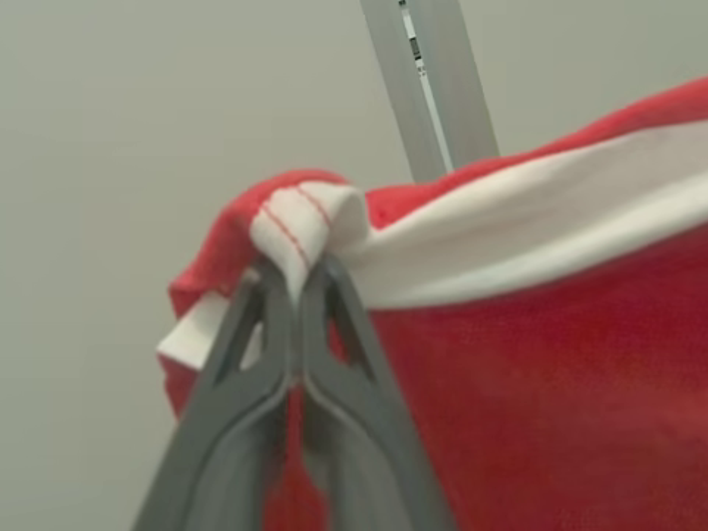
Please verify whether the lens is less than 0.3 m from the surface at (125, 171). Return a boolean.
False
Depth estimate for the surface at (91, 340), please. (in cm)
It's roughly 47.6 cm from the lens.
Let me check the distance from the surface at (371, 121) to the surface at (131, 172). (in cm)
Looks like 17.6 cm.
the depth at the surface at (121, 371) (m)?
About 0.487 m from the camera.
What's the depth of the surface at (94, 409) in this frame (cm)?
I'd estimate 48.4 cm.
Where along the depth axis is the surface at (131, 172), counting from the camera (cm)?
That's 46.2 cm.
